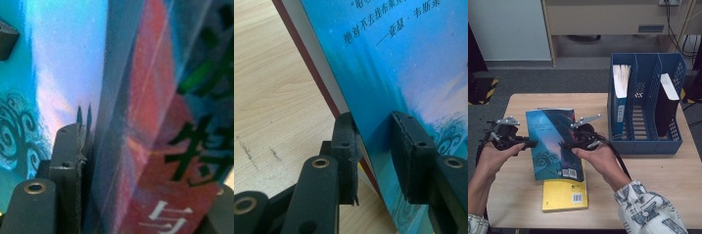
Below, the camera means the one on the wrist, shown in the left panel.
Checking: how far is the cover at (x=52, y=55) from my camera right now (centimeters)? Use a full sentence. The cover at (x=52, y=55) appears at a camera distance of 13.5 cm.
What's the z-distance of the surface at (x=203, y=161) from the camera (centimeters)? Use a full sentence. The estimated depth of the surface at (x=203, y=161) from the camera is 5.0 cm.
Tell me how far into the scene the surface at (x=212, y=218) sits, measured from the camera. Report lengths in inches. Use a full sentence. The surface at (x=212, y=218) appears at a camera distance of 2.5 in.
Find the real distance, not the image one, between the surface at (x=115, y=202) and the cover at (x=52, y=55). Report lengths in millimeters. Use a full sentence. The surface at (x=115, y=202) and the cover at (x=52, y=55) sit about 97 mm from each other.
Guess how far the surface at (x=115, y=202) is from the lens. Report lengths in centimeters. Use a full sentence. From the lens, the surface at (x=115, y=202) is about 6.0 cm away.
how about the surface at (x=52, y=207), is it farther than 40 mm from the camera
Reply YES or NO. YES.
